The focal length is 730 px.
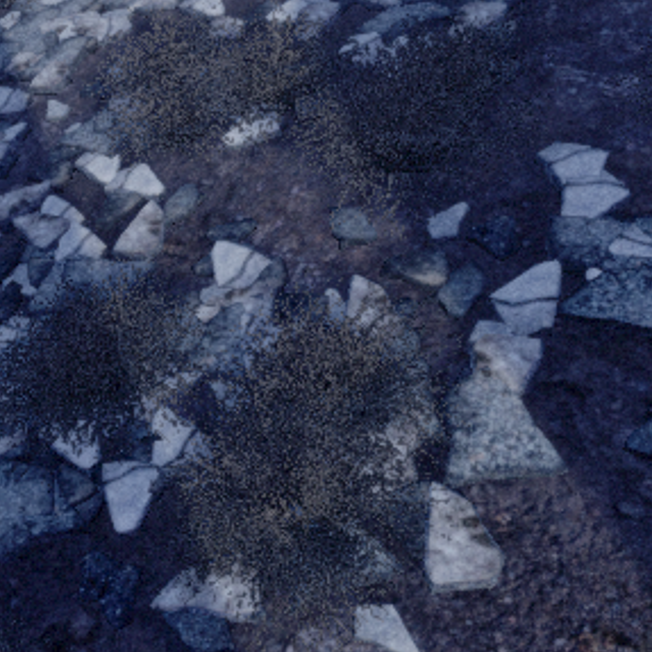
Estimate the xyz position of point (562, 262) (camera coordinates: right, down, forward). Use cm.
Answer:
(116, -27, 421)

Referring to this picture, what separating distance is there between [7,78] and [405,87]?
12.3 feet

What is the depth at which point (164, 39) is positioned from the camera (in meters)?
5.95

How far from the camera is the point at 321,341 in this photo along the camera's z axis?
12.8ft

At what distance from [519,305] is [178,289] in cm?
185

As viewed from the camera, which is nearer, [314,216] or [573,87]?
[314,216]

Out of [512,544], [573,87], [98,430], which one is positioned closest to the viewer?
[512,544]

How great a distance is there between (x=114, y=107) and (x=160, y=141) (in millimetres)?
621

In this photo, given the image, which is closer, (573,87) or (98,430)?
(98,430)

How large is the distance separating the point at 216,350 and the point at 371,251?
3.66 feet

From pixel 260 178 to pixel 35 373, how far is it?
6.91ft

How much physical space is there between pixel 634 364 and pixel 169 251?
271 cm

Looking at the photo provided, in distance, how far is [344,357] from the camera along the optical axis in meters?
3.71

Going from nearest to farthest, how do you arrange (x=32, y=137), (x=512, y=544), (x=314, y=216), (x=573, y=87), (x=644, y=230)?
(x=512, y=544) → (x=644, y=230) → (x=314, y=216) → (x=573, y=87) → (x=32, y=137)

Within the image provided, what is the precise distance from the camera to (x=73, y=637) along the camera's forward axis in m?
3.06

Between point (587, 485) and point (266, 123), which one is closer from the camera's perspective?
point (587, 485)

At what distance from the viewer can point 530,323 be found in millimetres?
3963

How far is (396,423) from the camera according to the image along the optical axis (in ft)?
11.8

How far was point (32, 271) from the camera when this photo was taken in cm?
473

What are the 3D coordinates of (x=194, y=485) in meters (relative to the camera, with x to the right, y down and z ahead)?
(-0.60, 0.73, 3.21)

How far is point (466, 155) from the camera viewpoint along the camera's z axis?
4984 millimetres

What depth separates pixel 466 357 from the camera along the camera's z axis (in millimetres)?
3939

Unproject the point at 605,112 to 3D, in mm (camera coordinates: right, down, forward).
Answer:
(1569, -1181, 5064)
